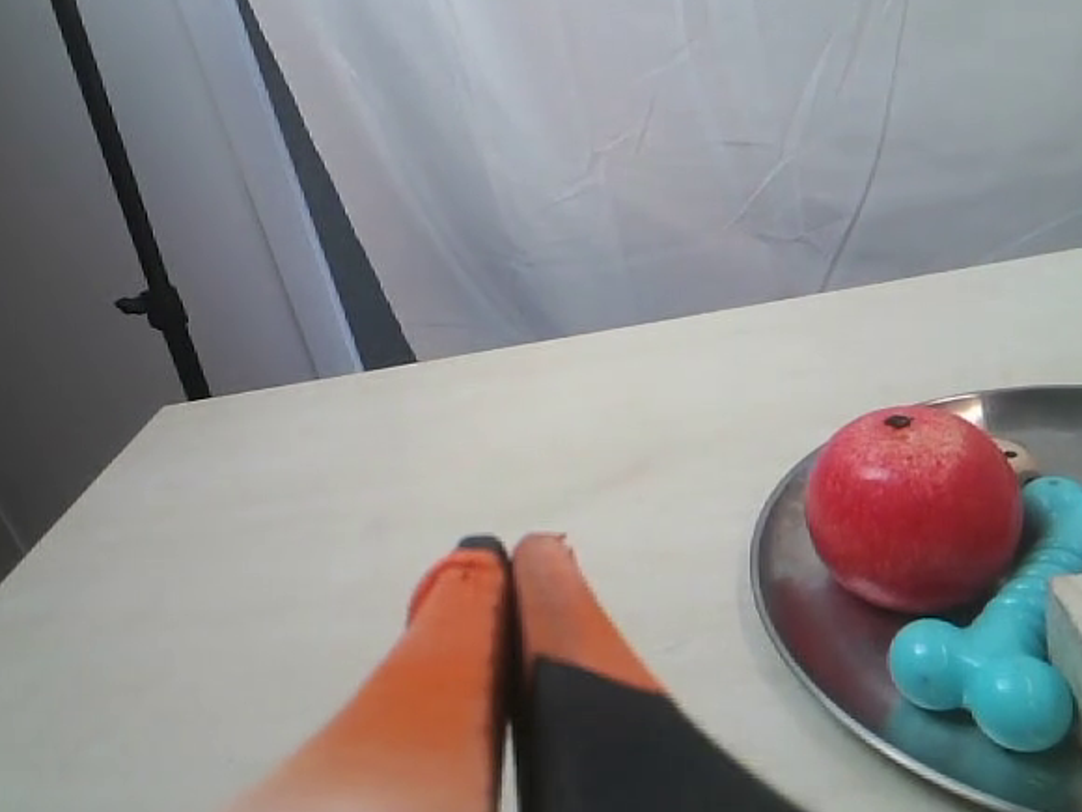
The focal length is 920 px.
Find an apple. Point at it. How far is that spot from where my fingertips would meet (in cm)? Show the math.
Where the fingertips would meet: at (517, 601), depth ≈ 12.0 cm
Apple: at (911, 490), depth ≈ 34.3 cm
Forward = object depth − fingertip depth = 34.3 − 12.0 = 22.3 cm
Right of the fingertips ≈ 14.9 cm
Down from the fingertips ≈ 1.8 cm
Total distance = √(forward² + right² + down²) = √(22.3² + 14.9² + 1.8²) = 26.9 cm
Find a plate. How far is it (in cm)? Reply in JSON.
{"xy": [829, 635], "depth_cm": 36.2}
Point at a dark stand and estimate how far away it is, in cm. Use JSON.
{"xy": [157, 303], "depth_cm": 82.5}
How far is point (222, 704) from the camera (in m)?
0.433
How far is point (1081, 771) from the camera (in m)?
0.290
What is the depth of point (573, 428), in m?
0.578
